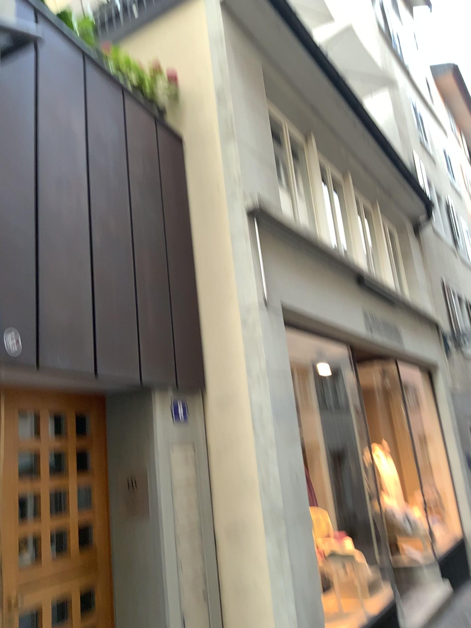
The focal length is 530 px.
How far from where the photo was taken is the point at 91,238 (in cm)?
321

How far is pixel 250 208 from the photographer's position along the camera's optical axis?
439 cm

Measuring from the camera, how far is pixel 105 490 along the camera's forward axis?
138 inches

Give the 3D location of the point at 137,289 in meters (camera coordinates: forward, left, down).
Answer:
(3.56, 0.67, -0.15)

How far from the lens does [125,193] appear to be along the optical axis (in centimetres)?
367

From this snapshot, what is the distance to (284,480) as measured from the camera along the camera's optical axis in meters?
3.75

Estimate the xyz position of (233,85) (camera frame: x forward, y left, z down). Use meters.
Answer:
(4.83, 0.03, -2.08)

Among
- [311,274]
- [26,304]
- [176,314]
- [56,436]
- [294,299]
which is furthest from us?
[311,274]

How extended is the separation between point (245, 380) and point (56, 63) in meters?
2.47

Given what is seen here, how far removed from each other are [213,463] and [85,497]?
1004 mm

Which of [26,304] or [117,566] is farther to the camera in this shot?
[117,566]

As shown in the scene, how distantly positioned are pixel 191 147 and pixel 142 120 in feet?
2.15

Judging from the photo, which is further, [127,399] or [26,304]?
[127,399]

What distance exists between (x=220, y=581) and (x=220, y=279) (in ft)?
7.35

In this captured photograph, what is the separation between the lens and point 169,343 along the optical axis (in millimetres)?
3793

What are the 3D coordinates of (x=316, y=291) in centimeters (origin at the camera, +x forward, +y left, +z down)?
(491, -75, -19)

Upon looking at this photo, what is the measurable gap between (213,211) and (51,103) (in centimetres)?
161

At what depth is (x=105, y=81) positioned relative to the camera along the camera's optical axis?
3.79m

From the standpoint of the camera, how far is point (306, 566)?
3.59m

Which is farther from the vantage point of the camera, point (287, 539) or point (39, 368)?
point (287, 539)

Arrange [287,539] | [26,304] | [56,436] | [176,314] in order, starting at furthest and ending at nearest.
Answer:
1. [176,314]
2. [287,539]
3. [56,436]
4. [26,304]

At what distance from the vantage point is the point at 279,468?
3791 millimetres

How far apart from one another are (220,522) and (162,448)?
0.81 m
